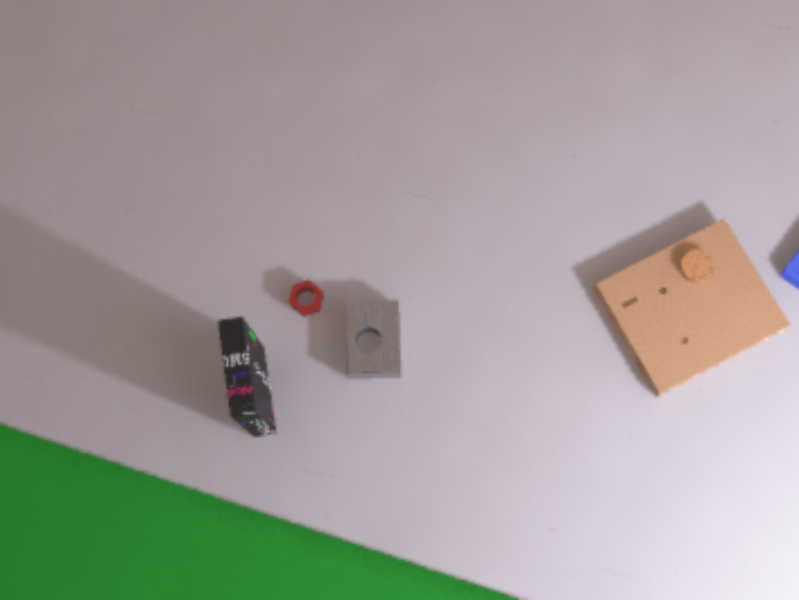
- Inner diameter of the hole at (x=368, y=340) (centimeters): 2.2 centimetres
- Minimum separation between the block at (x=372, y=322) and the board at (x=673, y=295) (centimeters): 16.5 centimetres
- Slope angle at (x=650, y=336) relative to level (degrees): 0 degrees
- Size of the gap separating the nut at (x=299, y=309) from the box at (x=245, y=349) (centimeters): 4.1 centimetres
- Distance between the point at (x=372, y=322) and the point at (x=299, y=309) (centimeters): 6.3 centimetres
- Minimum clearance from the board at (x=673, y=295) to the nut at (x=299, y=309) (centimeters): 22.9 centimetres
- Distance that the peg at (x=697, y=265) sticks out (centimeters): 0.7 centimetres
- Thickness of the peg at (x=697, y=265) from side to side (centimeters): 2.8 centimetres
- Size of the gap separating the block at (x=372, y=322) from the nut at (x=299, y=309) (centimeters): 2.3 centimetres
